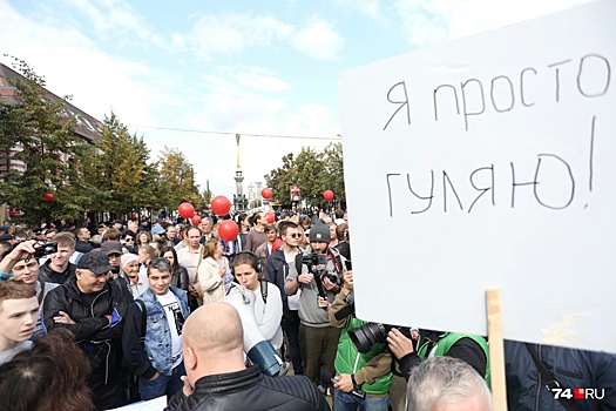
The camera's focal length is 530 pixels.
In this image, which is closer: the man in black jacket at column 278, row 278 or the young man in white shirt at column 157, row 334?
The young man in white shirt.
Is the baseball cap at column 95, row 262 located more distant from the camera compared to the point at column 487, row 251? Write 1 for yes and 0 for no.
1
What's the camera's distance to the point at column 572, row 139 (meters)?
About 1.684 meters.
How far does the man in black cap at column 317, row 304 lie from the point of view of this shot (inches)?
About 168.0 inches.
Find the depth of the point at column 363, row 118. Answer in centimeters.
About 192.4 centimeters.
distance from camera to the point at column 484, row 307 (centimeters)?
About 180.4 centimeters.
